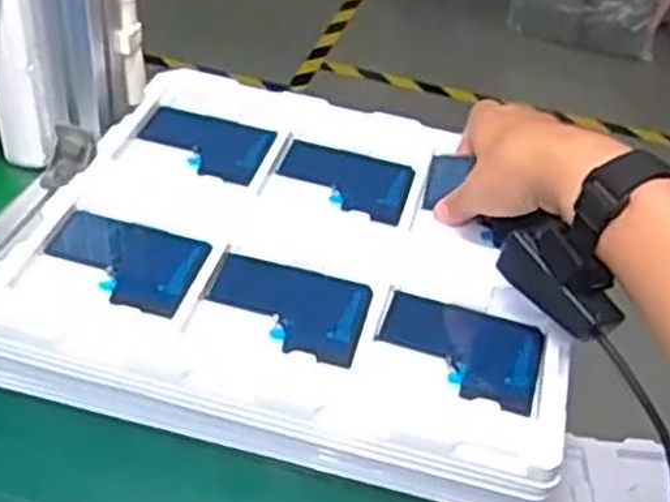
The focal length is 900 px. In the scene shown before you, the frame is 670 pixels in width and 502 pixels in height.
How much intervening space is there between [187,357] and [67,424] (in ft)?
0.26

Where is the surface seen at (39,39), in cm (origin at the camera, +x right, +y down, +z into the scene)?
(-19.9, -14.2, 61.4)

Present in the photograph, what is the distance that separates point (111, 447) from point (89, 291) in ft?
0.28

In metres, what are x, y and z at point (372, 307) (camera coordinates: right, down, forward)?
(0.021, 0.032, 0.516)

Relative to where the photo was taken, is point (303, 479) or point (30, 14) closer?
point (303, 479)

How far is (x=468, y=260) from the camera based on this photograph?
1.803 feet

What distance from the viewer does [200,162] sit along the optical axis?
0.60 m

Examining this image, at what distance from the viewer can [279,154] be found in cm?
61.8

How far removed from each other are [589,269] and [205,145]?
11.22 inches

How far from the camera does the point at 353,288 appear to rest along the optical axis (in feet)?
1.74

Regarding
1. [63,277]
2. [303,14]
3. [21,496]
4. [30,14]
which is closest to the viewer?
[21,496]

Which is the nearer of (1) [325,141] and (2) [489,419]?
(2) [489,419]

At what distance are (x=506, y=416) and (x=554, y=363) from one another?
0.05 meters

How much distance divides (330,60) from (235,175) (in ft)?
5.63

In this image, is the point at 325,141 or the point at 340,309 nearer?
the point at 340,309

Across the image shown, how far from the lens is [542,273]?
47.8 cm

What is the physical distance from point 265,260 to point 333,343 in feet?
0.26

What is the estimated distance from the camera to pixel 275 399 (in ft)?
1.50

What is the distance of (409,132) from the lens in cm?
64.4

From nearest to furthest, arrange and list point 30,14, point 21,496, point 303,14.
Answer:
point 21,496, point 30,14, point 303,14

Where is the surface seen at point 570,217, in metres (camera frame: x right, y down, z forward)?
(0.125, -0.018, 0.479)

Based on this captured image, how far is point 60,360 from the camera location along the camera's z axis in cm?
47.1

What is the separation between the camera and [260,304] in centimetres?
51.4
